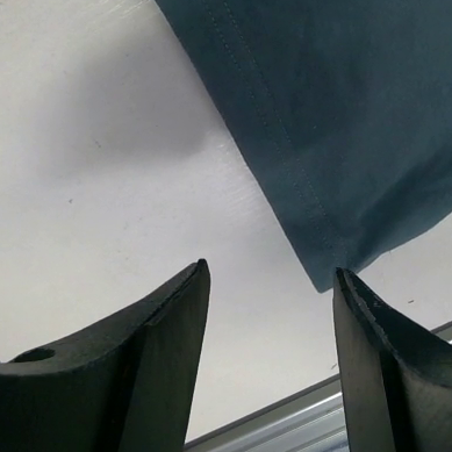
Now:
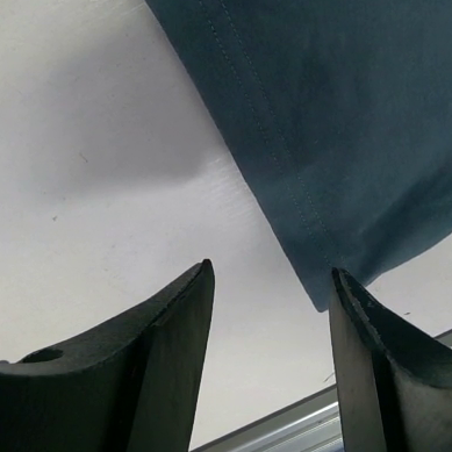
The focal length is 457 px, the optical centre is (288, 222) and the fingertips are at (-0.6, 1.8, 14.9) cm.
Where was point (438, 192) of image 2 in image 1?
[434, 176]
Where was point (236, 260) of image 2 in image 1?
[240, 245]
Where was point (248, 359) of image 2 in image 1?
[251, 346]
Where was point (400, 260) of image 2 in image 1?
[397, 242]
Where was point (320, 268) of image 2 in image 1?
[319, 250]
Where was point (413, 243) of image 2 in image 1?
[409, 225]
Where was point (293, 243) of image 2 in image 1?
[294, 226]
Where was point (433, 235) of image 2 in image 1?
[429, 217]
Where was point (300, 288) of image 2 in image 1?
[301, 270]
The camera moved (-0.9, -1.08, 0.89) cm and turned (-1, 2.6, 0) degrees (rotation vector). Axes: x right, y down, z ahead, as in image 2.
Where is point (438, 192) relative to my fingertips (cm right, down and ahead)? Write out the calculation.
Same point in image 1: (434, 176)
Lens distortion: small
Without the rotation = (434, 176) rotated by (1, -2.6, 0) degrees = (412, 169)
Parallax in x = 412 - 438 = -26 px
Pixels from centre = 412 - 288 = 124 px
Depth = (focal length · move right - pixels from centre · move ahead) / parallax = (457 · (-0.9) - 124 · 0.89) / (-26) = (-411.3 - 110.36) / (-26) = -521.66 / (-26) = 20.1 cm
Right of the camera = (x - centre x) · depth / focal length = (438 - 288) · 20.1 / 457 = 6.6 cm
Down from the camera = (y - centre y) · depth / focal length = (192 - 222) · 20.1 / 457 = -1.3 cm
Offset = (right, down, depth) - fingertips = (6.6, -1.3, 20.1) - (-0.6, 1.8, 14.9) = (7.2, -3.1, 5.2) cm
Between the fingers? no
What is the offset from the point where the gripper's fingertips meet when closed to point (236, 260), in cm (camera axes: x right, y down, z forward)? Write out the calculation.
Same point in image 1: (240, 245)
Lens distortion: small
Without the rotation = (240, 245) rotated by (1, -2.6, 0) degrees = (219, 237)
Parallax in y = 237 - 260 = -23 px
Pixels from centre = 237 - 222 = 15 px
Depth = (focal length · move down - pixels from centre · move ahead) / parallax = (457 · (-1.08) - 15 · 0.89) / (-23) = (-493.56 - 13.35) / (-23) = -506.91 / (-23) = 22.0 cm
Right of the camera = (x - centre x) · depth / focal length = (236 - 288) · 22.0 / 457 = -2.5 cm
Down from the camera = (y - centre y) · depth / focal length = (260 - 222) · 22.0 / 457 = 1.8 cm
Offset = (right, down, depth) - fingertips = (-2.5, 1.8, 22.0) - (-0.6, 1.8, 14.9) = (-1.9, 0.0, 7.1) cm
Between the fingers? no
